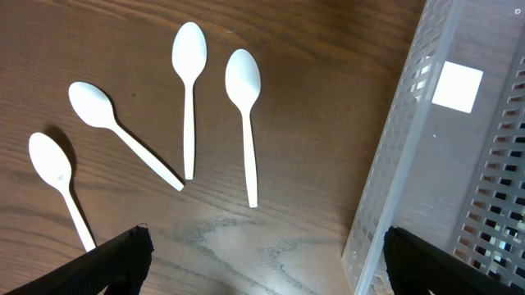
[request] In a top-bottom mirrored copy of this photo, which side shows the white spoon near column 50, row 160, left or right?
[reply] left
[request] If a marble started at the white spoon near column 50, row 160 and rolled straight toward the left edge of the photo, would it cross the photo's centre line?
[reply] no
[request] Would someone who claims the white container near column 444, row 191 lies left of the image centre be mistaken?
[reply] yes
